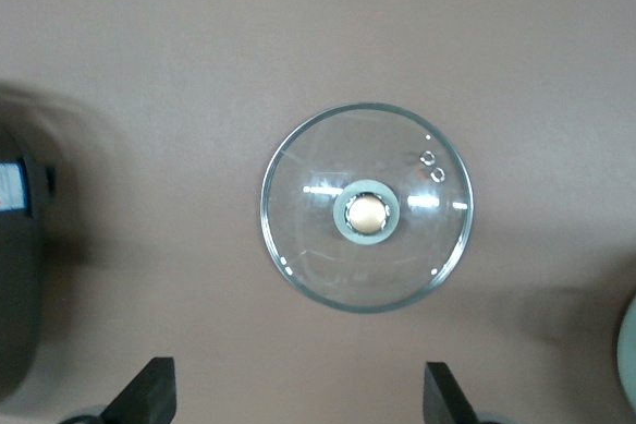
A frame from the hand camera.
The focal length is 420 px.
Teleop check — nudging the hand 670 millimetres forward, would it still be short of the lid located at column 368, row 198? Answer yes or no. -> No
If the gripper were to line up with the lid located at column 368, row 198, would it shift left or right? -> Right
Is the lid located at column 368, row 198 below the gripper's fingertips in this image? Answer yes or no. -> No
